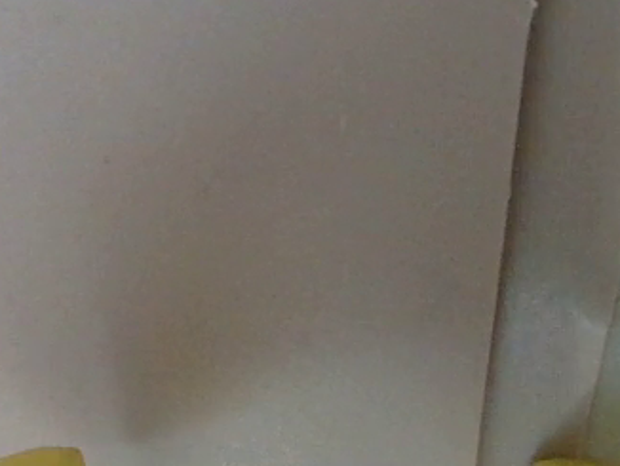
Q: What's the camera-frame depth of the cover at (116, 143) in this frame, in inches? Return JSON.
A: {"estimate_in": 3.4}
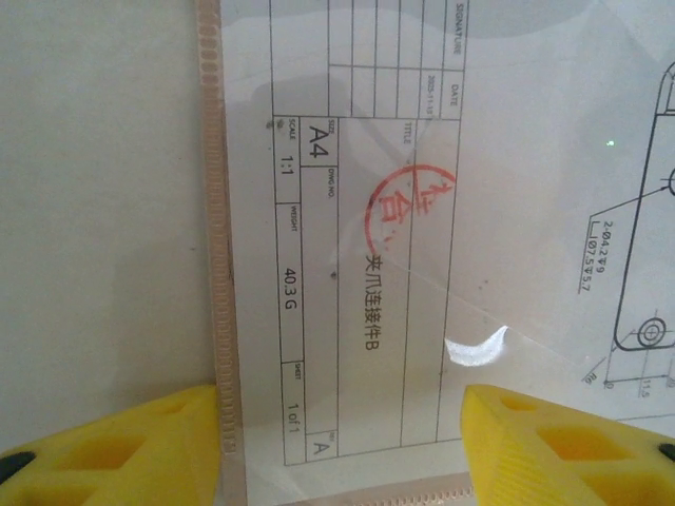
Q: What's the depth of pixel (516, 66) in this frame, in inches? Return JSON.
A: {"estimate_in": 3.5}
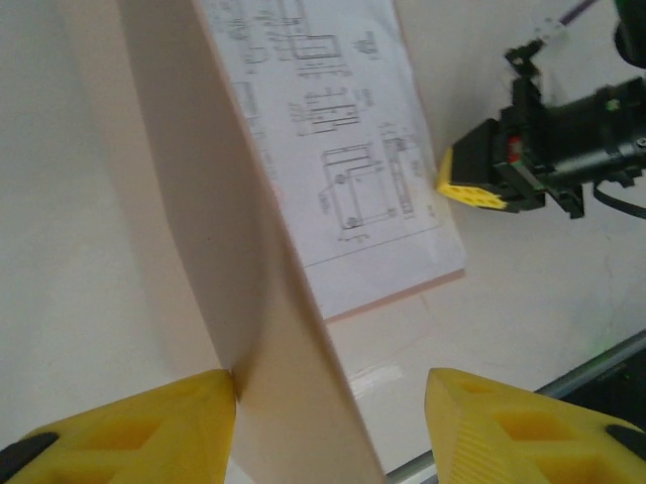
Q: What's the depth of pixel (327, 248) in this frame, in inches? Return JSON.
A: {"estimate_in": 12.3}
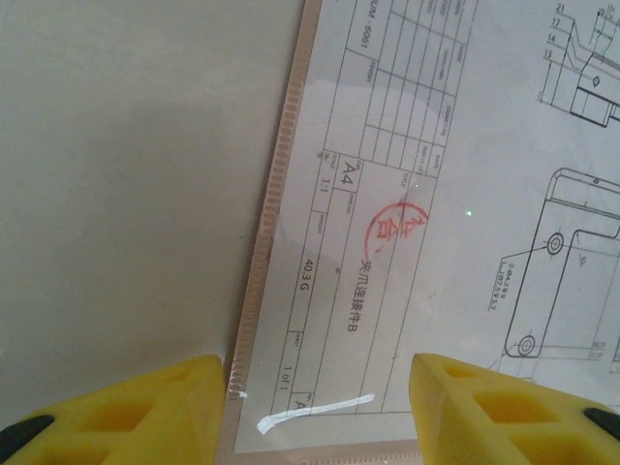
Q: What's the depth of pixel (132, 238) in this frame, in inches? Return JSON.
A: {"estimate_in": 3.7}
